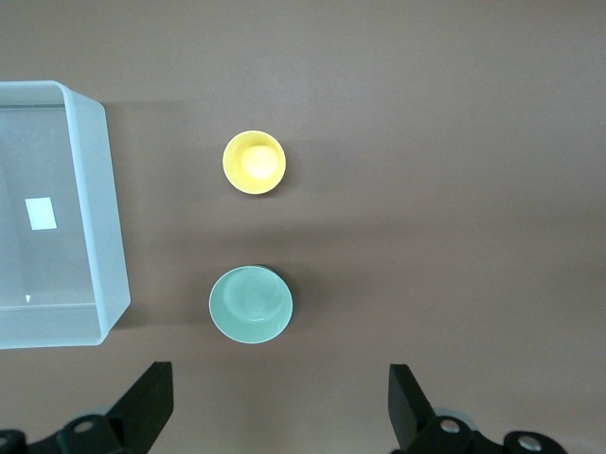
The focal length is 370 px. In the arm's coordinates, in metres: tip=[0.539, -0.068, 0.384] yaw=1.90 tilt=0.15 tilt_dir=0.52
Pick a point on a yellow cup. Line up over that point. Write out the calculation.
Yellow cup: pixel (253, 156)
Spot straight below the gripper: (291, 210)
Offset right in the image ≈ -0.052 m
Offset up in the image ≈ 0.080 m
Image right, in the arm's axes = (cos(yaw), sin(yaw)) = (cos(1.90), sin(1.90)) = (-0.323, 0.946)
Image up, in the arm's axes = (-sin(yaw), cos(yaw)) = (-0.946, -0.323)
Move = offset right × image right + offset up × image up = -0.052 × (-0.323, 0.946) + 0.080 × (-0.946, -0.323) = (-0.059, -0.075) m
New position = tip + move = (0.539, -0.068) + (-0.059, -0.075) = (0.480, -0.143) m
Length of the move = √((-0.059)² + (-0.075)²) = 0.095 m
Lined up to begin with (within 0.02 m)? 0.095 ≥ 0.02, so no
